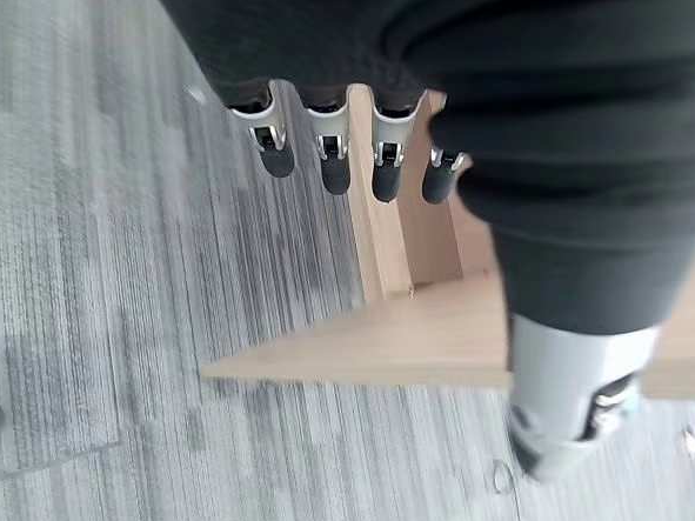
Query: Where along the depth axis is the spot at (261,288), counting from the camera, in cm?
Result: Around 72.1 centimeters
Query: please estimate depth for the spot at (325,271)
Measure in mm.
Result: Around 836 millimeters
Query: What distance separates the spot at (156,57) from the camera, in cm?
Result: Around 70.0 centimeters
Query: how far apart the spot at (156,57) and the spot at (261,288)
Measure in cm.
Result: Around 45.5 centimeters
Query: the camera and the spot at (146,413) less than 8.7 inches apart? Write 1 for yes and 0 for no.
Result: 0
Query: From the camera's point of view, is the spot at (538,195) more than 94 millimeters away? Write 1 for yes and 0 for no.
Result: 0
